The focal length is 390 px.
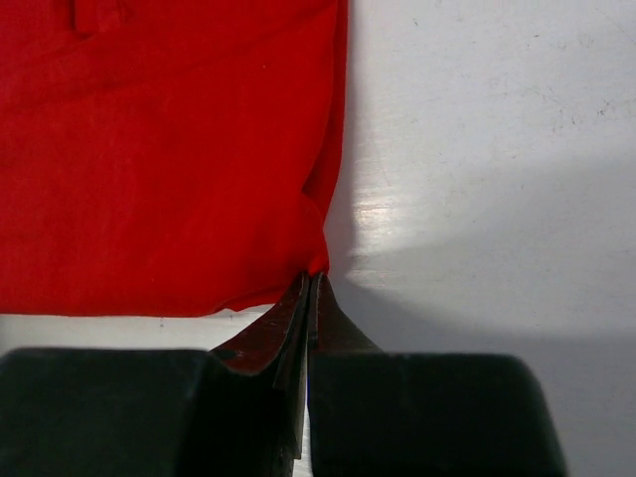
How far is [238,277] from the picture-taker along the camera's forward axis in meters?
0.16

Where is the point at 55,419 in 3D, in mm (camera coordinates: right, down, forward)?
(-22, 15, 31)

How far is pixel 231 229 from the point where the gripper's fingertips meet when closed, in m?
0.04

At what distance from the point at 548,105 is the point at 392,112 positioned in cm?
5.2

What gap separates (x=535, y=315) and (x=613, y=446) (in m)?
0.04

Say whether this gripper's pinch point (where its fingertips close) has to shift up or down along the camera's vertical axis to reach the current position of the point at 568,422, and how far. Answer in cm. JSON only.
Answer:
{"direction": "down", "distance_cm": 4.0}

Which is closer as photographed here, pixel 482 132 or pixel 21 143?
pixel 482 132

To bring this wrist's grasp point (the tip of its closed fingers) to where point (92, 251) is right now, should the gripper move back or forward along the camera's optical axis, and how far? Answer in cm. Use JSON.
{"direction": "forward", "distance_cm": 3.9}

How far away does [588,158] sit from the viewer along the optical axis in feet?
0.40

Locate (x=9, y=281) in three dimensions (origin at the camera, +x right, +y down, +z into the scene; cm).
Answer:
(-17.2, 2.5, 20.9)

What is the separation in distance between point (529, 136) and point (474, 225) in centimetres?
3.4

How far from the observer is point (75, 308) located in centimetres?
19.4

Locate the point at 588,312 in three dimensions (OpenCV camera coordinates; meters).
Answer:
(0.082, 0.024, 0.120)

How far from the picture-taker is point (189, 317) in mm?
176

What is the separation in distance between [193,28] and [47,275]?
14.4cm

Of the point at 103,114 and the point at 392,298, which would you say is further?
the point at 103,114

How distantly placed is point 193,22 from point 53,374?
18.2 centimetres

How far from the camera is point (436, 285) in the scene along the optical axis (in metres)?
0.14

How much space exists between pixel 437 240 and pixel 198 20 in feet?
0.47

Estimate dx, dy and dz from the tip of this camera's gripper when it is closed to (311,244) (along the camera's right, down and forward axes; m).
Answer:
(0.000, -0.015, 0.000)

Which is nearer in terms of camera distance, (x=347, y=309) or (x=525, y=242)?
(x=525, y=242)

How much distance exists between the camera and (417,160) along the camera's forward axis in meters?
0.14

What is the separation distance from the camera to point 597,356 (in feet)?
0.39

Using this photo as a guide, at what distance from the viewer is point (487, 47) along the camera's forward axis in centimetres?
13.5

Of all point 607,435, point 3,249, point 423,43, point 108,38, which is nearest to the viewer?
point 607,435

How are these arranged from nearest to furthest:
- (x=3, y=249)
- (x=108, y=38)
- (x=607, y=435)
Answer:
(x=607, y=435) < (x=108, y=38) < (x=3, y=249)

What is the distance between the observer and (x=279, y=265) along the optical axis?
153mm
